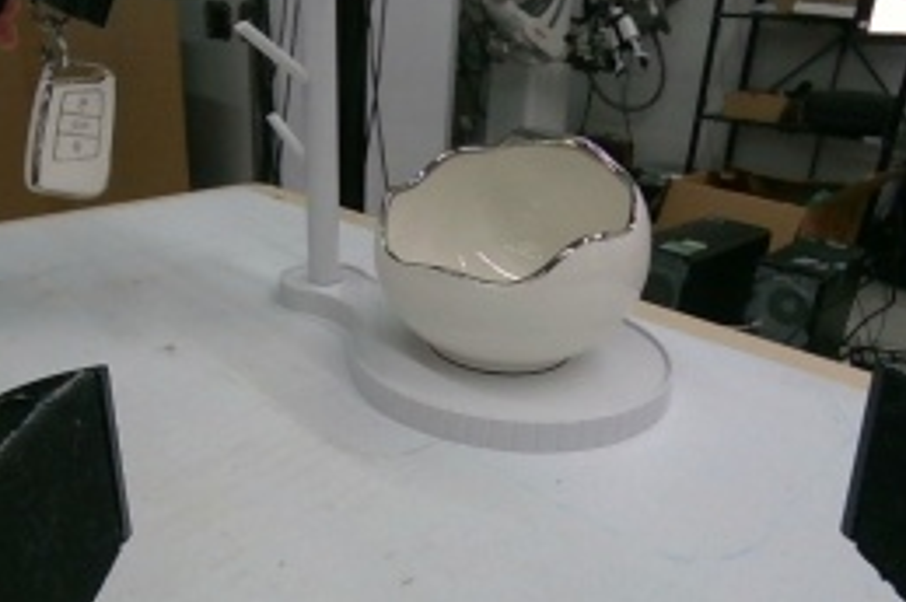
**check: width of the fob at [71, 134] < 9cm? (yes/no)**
Yes

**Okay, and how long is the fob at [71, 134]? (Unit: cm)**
6.1

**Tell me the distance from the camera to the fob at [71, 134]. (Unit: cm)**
35.5

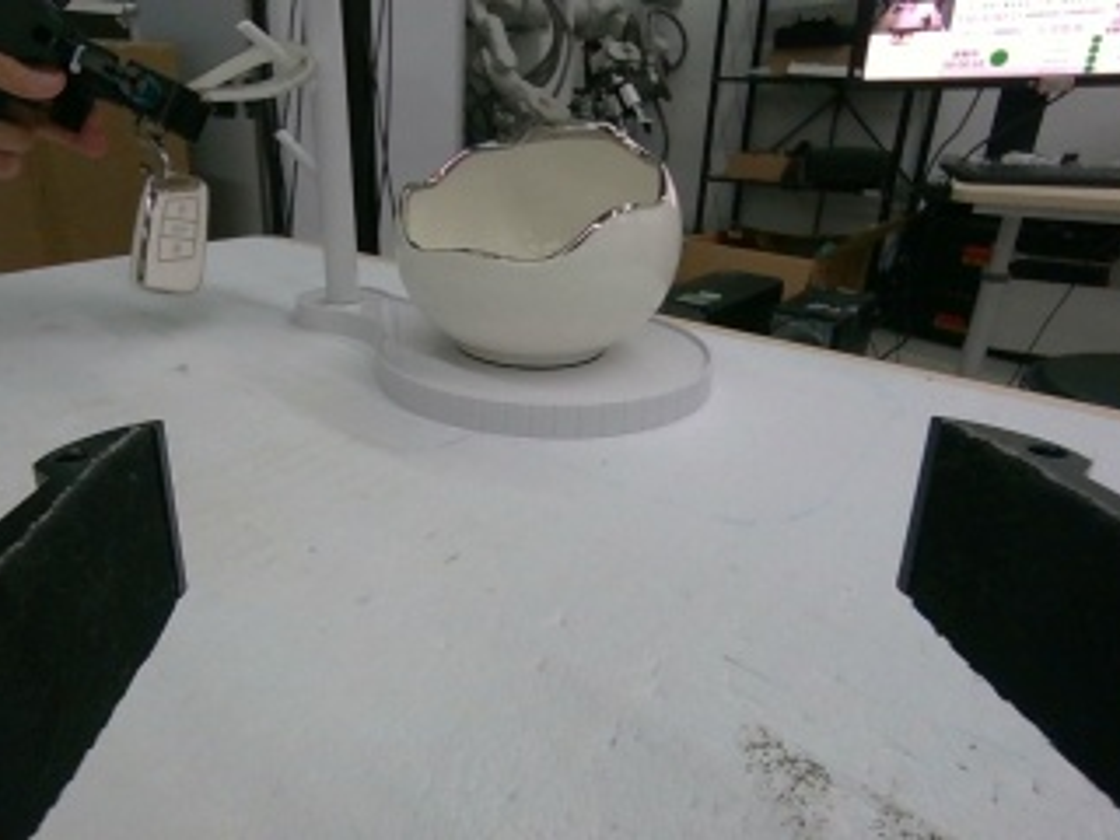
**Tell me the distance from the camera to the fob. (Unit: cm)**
40.2

